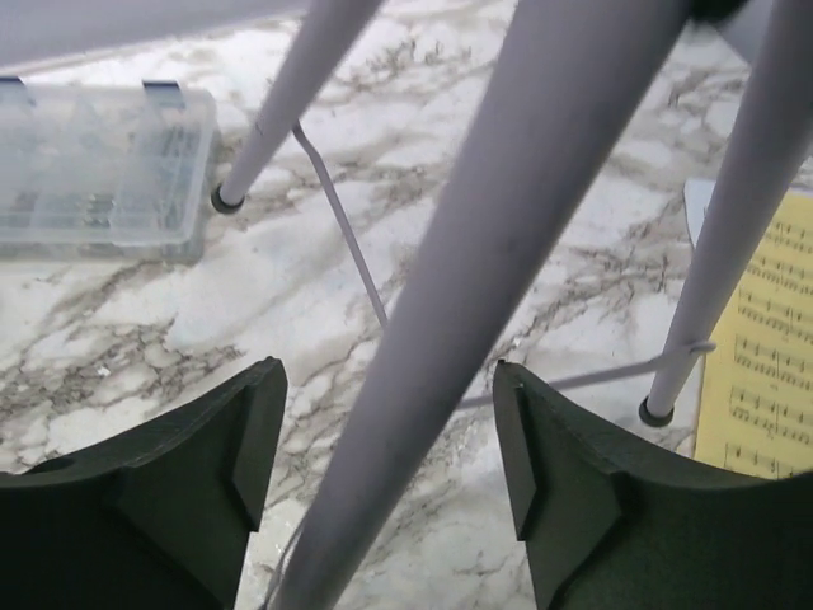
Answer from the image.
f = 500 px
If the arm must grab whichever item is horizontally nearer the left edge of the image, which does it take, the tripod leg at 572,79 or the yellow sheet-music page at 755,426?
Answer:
the tripod leg
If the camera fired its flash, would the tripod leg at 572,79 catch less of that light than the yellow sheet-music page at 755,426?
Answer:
no
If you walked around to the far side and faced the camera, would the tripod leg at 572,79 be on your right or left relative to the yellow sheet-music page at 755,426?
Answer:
right
